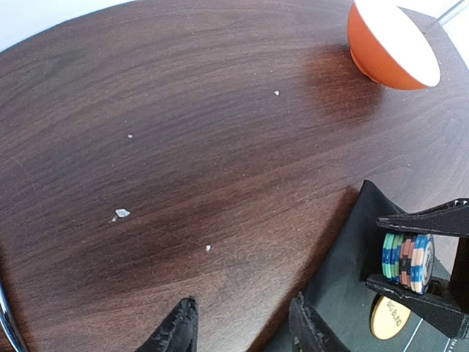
**Question:** How far in front of the tool tip does the bowl at <391, 51> sit along the gripper's axis, ignoring sideways offset? I need it in centimetres.
**Answer:** 12.7 centimetres

**Question:** The bowl at <391, 51> — how much sideways and how much up or down to line up? I need it in centimetres.
**Answer:** right: 12.0 centimetres, up: 11.9 centimetres

